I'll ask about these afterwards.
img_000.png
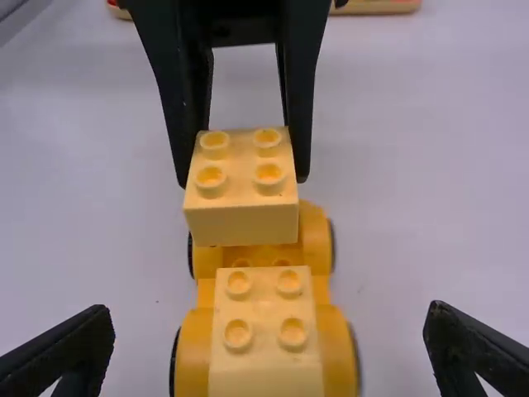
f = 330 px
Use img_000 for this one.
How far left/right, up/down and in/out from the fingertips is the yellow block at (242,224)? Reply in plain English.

Using the gripper's own axes, the move from the fingertips to the yellow block at (242,224) is 8 millimetres left, 26 millimetres up and 11 millimetres forward.

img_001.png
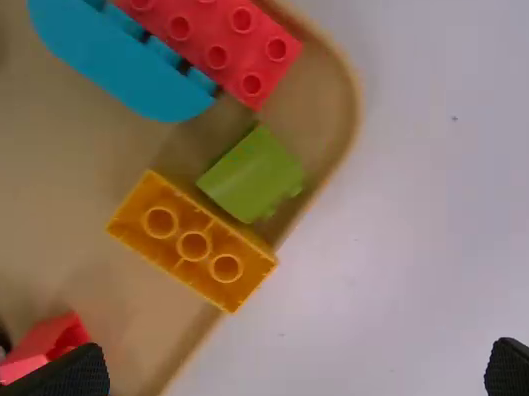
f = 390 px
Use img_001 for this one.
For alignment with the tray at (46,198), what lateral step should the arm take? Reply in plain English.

Measured left/right from the fingertips, the tray at (46,198) sits 109 millimetres left.

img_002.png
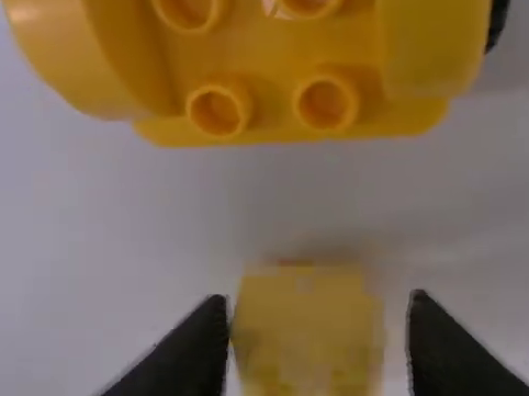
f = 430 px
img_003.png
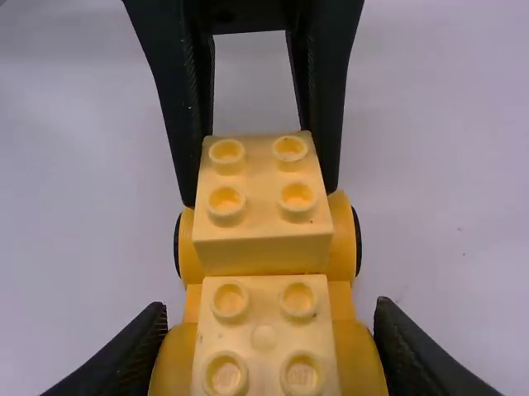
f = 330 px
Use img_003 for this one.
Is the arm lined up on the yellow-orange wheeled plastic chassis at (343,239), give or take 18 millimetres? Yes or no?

no

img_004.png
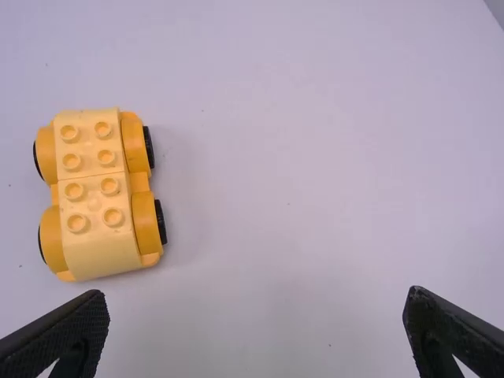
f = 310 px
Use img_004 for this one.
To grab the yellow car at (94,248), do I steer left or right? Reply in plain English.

In the photo, the yellow car at (94,248) is found to the left of the gripper.

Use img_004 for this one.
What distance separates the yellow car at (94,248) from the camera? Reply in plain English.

The yellow car at (94,248) is at a depth of 147 millimetres.

